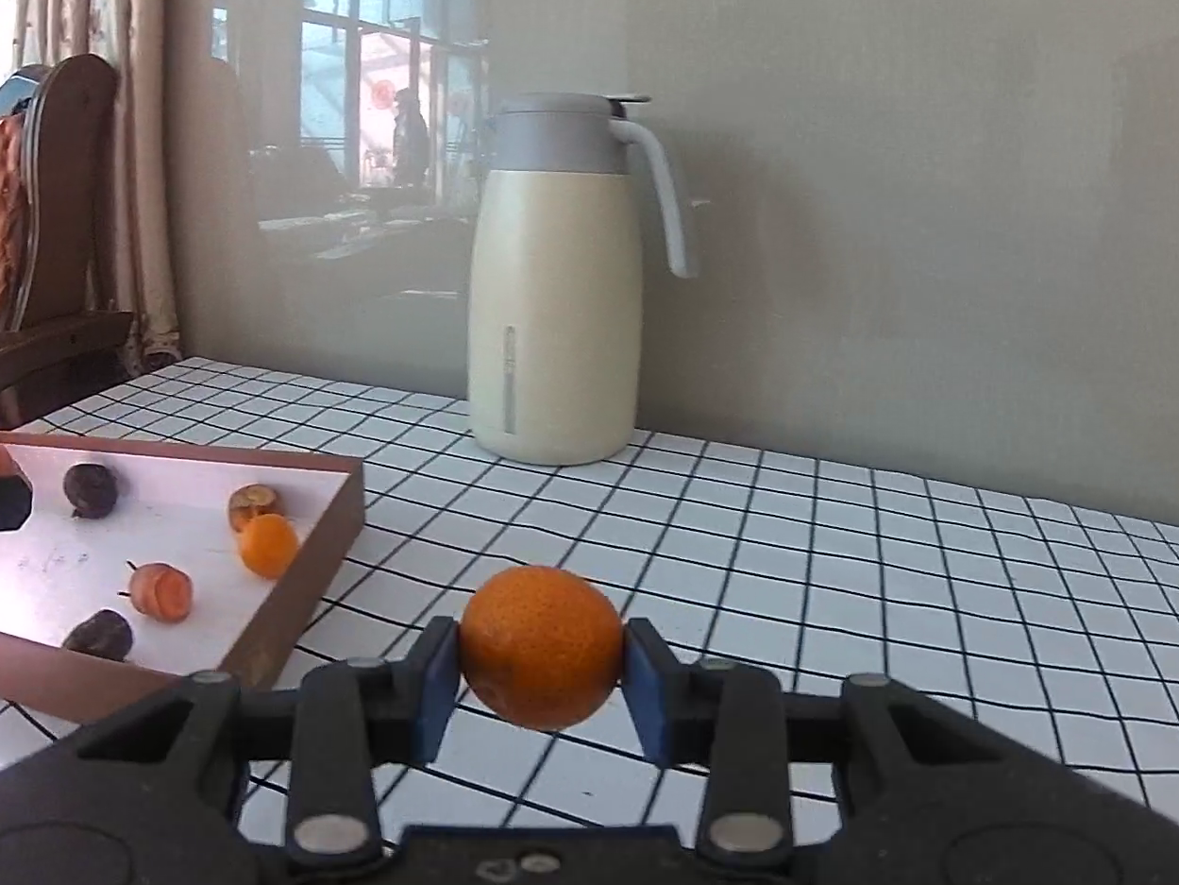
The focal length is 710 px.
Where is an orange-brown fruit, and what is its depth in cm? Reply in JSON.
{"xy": [540, 641], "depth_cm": 11.9}
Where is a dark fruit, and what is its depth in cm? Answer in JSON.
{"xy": [105, 637], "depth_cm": 27.3}
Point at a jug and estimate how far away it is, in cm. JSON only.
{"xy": [556, 266], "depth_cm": 47.1}
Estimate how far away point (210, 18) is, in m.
0.65
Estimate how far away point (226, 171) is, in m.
0.72
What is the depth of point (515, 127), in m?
0.45
